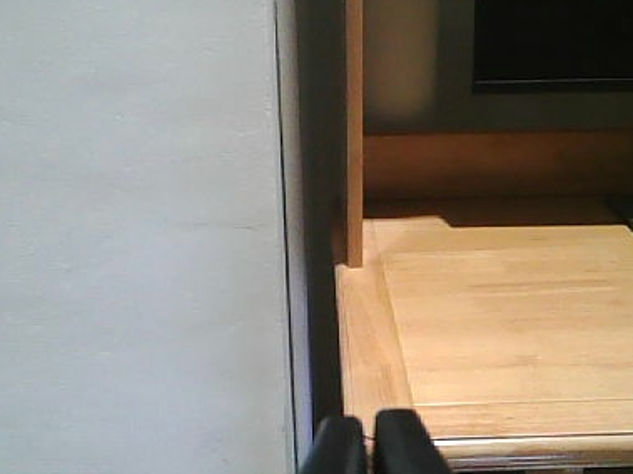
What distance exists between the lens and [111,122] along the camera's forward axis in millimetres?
750

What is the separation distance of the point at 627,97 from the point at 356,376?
23.65 inches

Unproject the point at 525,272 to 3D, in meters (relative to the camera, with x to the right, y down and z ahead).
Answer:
(0.197, 0.034, 0.771)

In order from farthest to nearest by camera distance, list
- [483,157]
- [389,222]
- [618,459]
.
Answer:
[483,157]
[389,222]
[618,459]

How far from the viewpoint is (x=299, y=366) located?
850 mm

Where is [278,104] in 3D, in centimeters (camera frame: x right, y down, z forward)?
(-3.3, -11.8, 74.3)

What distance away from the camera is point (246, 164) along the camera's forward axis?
759 mm

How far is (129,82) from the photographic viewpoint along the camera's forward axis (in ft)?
2.421

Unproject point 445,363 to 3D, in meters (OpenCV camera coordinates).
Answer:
(0.096, 0.094, 0.612)

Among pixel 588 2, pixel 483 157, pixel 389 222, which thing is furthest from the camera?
pixel 483 157

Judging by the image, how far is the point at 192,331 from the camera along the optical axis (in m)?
0.818

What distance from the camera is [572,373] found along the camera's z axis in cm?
59.2

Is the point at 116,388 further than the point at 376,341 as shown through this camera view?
Yes

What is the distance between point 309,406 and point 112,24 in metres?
0.433

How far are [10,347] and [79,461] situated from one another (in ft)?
0.461

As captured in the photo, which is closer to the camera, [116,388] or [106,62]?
[106,62]

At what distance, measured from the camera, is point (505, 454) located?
515 millimetres

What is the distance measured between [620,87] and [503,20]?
14.4 centimetres

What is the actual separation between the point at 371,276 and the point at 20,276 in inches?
13.01

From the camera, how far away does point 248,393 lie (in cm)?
84.1

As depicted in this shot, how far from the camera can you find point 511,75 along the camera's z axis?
82.2 cm

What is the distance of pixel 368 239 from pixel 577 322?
0.879ft

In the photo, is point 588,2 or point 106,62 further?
point 588,2
